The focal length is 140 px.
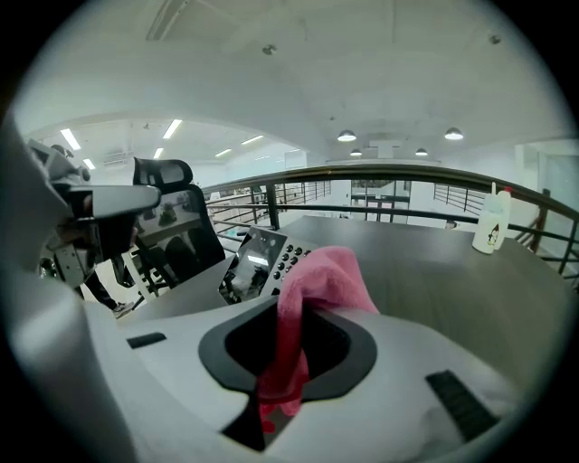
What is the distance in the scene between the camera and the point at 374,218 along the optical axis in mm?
6631

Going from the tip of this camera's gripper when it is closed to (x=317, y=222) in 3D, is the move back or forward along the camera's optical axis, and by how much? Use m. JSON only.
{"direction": "forward", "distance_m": 0.529}

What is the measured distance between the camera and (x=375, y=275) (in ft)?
0.863

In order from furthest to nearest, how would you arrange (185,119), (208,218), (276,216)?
(185,119) → (276,216) → (208,218)

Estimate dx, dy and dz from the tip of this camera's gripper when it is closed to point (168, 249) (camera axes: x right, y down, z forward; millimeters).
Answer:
(-515, 40, 362)

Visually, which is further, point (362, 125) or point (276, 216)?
point (362, 125)

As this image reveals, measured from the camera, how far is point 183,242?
561 mm

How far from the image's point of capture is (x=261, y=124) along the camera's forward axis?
250.6cm

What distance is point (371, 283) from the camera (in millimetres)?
243

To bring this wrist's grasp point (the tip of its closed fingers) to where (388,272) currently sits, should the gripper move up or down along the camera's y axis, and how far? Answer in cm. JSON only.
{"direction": "down", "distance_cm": 4.9}

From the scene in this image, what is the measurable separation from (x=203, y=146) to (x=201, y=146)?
0.080m

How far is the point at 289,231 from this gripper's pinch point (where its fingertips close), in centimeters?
44.2

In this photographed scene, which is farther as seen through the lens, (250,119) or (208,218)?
(250,119)

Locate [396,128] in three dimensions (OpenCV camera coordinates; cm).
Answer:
(387.2, -360.8, 356.6)

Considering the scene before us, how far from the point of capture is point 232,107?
183.3 centimetres

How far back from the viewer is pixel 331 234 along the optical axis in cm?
49.5

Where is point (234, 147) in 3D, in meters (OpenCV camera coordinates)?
(-2.460, -3.526, 5.292)

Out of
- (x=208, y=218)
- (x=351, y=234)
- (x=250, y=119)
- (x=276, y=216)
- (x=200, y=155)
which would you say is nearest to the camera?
(x=351, y=234)

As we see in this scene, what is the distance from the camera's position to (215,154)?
539.9 centimetres

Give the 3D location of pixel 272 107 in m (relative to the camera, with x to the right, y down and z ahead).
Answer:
(-0.400, -2.722, 2.480)

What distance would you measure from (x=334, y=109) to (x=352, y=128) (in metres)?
1.366

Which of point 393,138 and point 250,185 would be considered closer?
point 250,185

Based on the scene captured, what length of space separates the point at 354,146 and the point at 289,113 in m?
3.445

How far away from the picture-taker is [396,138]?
153.79 inches

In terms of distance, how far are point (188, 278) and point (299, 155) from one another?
18.226ft

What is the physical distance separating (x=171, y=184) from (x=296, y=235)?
66.5cm

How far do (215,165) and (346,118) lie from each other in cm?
610.7
